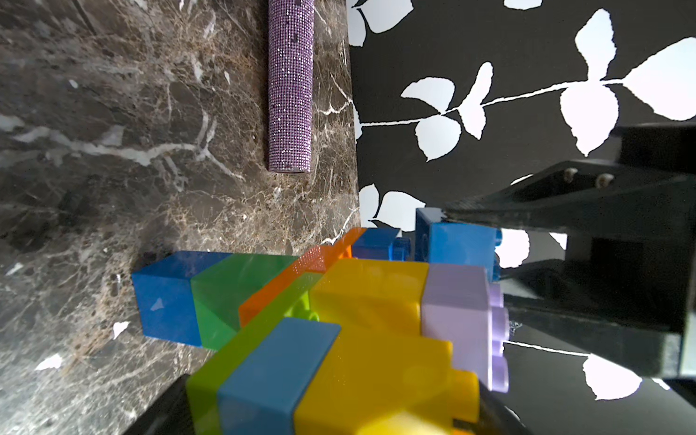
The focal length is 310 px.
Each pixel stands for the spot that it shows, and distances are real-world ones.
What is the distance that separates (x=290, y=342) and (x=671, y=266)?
0.471 feet

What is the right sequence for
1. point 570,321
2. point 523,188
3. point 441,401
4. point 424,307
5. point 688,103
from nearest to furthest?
1. point 441,401
2. point 424,307
3. point 570,321
4. point 523,188
5. point 688,103

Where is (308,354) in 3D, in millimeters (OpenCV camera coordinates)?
(-10, 31, 77)

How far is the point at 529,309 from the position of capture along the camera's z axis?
14.3 cm

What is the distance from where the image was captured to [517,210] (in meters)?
0.136

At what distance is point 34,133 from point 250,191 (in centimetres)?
14.4

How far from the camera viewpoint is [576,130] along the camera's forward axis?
54.8cm

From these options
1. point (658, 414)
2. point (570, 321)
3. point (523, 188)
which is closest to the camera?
point (570, 321)

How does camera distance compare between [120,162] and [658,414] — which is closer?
[120,162]

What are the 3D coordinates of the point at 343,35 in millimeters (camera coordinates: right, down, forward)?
(-9, -280, 509)

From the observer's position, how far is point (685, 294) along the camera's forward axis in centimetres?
12.5

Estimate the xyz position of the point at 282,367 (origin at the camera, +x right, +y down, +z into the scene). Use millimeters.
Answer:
(-16, 33, 73)

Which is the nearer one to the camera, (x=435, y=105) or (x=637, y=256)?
(x=637, y=256)

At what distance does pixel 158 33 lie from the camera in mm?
161

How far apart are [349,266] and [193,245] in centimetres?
11.2

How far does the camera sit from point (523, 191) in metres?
0.160

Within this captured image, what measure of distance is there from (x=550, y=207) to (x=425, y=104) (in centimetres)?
51.1

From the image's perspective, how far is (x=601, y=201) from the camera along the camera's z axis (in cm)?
12.7

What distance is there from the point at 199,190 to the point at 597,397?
0.748 metres

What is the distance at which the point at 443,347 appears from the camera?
80 millimetres

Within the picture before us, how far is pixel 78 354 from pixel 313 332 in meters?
0.112

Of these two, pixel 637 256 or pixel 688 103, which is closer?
pixel 637 256

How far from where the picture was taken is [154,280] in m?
0.142
